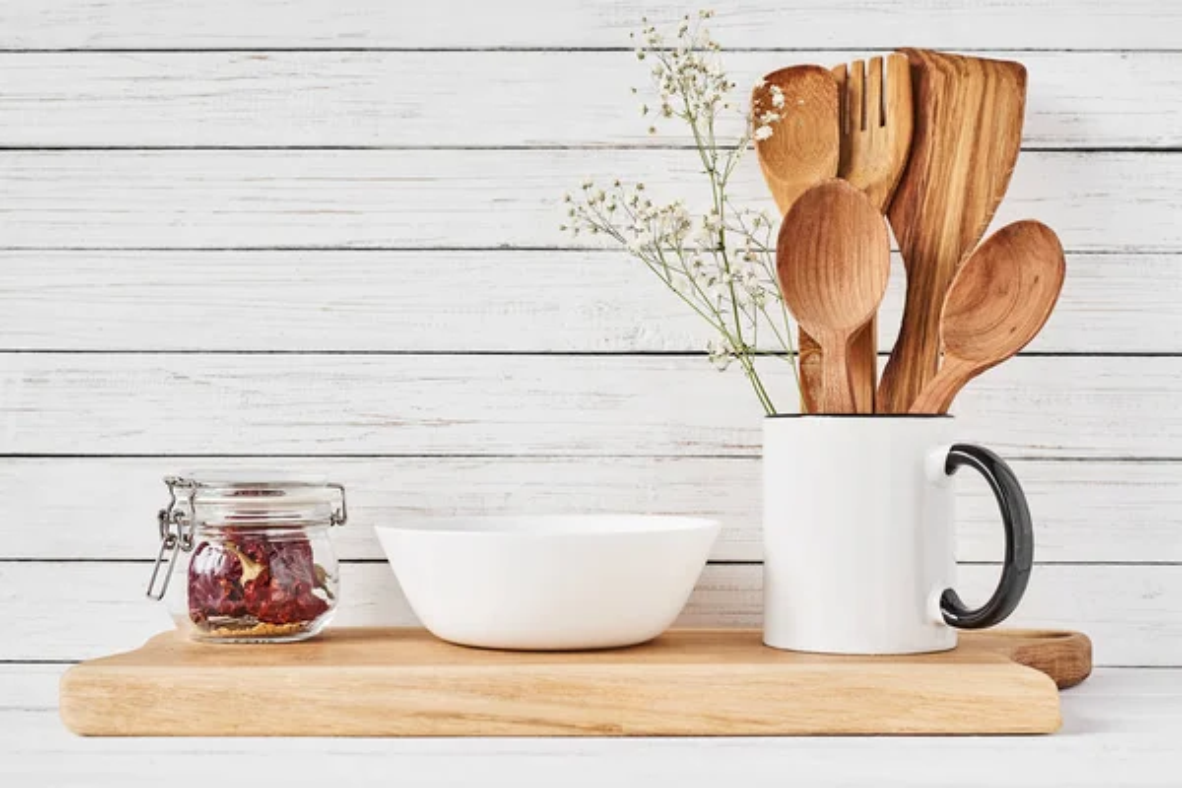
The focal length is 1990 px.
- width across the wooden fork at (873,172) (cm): 2.8
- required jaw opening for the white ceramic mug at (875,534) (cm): 11.3
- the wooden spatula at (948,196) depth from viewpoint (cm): 87.3
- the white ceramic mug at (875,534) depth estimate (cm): 81.2
